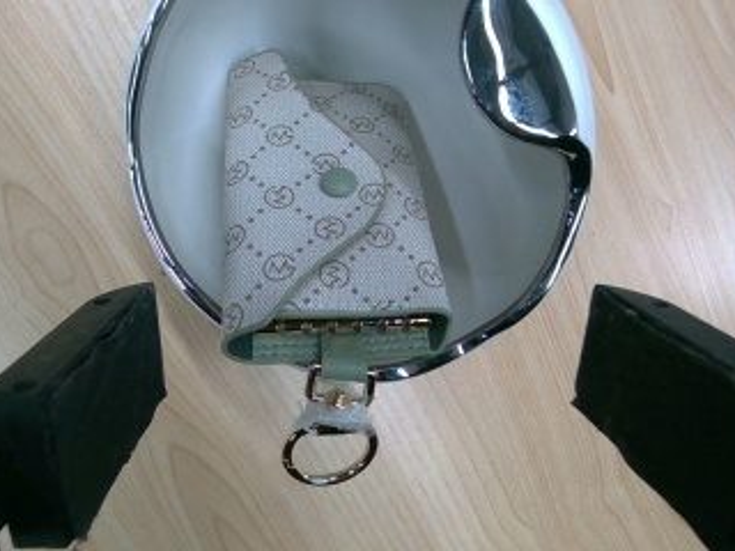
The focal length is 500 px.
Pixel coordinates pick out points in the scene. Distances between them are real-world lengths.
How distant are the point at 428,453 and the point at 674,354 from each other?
0.19 m

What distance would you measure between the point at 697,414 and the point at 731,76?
1.003ft

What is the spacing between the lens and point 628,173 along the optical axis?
0.917 feet

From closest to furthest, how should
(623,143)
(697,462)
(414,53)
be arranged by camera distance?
1. (697,462)
2. (414,53)
3. (623,143)

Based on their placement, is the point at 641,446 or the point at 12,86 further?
the point at 12,86

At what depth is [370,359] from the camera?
14.0 cm

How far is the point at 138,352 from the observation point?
8.2 cm

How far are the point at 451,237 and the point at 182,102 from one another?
96mm

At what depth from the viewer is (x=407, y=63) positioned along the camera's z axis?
0.18 metres

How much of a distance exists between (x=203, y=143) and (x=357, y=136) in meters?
0.05

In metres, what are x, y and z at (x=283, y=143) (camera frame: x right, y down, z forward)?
(-0.026, -0.040, 0.151)

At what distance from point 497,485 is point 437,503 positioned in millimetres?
34

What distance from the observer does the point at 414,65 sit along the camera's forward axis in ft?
0.57

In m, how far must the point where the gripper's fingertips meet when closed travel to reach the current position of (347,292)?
0.02

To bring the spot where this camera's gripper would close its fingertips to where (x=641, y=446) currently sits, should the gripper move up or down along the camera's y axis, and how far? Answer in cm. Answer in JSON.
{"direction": "down", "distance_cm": 2.1}

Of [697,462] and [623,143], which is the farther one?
[623,143]

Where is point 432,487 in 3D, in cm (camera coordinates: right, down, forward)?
(3.2, 10.6, 25.2)

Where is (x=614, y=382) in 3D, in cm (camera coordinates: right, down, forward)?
(4.2, 1.8, 8.9)

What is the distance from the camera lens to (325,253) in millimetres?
132

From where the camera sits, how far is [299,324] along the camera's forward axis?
137 mm

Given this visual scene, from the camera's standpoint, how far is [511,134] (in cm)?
11.9

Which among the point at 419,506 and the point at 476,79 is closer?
the point at 476,79

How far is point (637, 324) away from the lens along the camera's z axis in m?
0.08

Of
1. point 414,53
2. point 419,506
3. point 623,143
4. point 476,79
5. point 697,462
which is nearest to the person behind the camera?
point 697,462

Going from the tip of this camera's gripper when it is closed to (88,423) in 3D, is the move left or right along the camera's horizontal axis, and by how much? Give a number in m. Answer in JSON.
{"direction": "left", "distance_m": 0.038}

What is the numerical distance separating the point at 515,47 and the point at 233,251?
0.09m

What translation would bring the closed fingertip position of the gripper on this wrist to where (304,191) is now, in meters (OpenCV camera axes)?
(-0.018, -0.031, 0.030)
